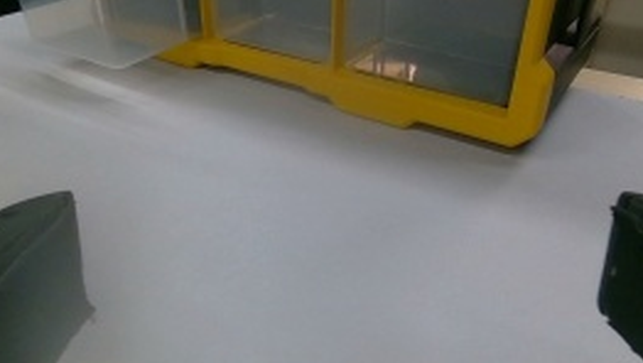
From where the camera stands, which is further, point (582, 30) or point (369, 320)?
point (582, 30)

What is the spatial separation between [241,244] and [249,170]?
0.063m

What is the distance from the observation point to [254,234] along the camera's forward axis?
25.2 centimetres

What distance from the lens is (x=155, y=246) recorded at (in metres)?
0.243

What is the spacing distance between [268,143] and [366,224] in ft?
0.314

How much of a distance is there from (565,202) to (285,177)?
144 millimetres

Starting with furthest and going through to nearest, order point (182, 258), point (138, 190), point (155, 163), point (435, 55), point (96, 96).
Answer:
1. point (96, 96)
2. point (435, 55)
3. point (155, 163)
4. point (138, 190)
5. point (182, 258)

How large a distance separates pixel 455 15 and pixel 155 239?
0.205 metres

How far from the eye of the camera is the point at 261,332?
203mm

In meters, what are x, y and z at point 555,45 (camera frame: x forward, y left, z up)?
(0.314, -0.135, 0.079)

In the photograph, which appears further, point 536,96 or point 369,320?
point 536,96

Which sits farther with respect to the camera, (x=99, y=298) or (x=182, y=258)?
(x=182, y=258)

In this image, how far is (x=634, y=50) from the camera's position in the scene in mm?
1201

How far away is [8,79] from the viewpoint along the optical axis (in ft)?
1.329

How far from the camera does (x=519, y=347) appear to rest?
0.200 m

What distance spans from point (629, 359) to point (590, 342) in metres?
0.013

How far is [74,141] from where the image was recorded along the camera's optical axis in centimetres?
32.4

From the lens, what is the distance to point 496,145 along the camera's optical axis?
32.4cm

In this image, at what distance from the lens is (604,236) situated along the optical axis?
0.254 meters

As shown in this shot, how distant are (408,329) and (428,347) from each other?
10 millimetres

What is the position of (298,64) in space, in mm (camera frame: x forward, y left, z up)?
(370, 17, 81)

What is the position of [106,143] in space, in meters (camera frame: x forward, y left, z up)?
(0.323, 0.133, 0.024)

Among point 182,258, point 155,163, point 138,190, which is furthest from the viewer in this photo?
point 155,163
